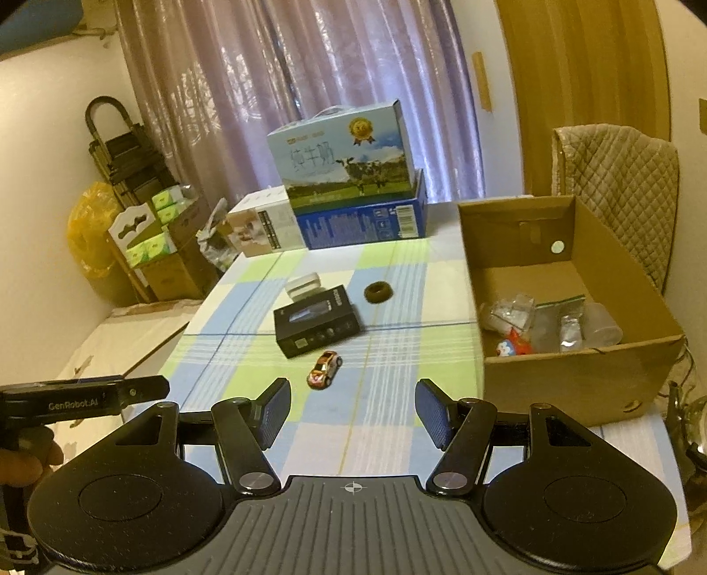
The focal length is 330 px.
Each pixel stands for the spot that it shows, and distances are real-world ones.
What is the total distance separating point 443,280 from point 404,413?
0.273 m

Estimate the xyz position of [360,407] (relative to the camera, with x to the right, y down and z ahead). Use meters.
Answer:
(0.011, 0.127, 0.406)

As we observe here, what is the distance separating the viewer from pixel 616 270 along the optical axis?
332 millimetres

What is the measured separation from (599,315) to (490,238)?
23.1 cm

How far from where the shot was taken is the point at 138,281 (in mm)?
1378

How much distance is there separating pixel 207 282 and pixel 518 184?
130.6cm

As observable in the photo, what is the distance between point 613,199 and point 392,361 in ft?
2.367

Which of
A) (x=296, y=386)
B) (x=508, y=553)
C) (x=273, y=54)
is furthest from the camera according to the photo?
(x=273, y=54)

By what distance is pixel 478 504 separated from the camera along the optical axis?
0.169 feet

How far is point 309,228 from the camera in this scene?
2.441 feet

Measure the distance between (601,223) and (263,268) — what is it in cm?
69.5

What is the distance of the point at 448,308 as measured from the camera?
508mm

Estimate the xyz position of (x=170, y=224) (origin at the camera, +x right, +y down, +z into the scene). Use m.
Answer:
(-0.753, -0.339, 1.205)

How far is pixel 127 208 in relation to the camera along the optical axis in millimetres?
1379

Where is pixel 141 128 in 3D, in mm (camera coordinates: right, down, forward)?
(-1373, -1164, 1619)

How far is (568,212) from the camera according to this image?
0.450 metres

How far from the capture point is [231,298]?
27.63 inches

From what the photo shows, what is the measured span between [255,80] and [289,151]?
117.8 cm

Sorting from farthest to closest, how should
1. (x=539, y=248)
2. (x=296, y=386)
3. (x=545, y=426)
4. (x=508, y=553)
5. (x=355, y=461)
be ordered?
(x=539, y=248) > (x=296, y=386) > (x=355, y=461) > (x=545, y=426) > (x=508, y=553)

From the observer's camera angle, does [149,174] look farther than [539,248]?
Yes

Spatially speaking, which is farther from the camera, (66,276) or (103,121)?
(103,121)

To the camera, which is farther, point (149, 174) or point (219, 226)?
point (149, 174)

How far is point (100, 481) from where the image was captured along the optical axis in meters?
0.045
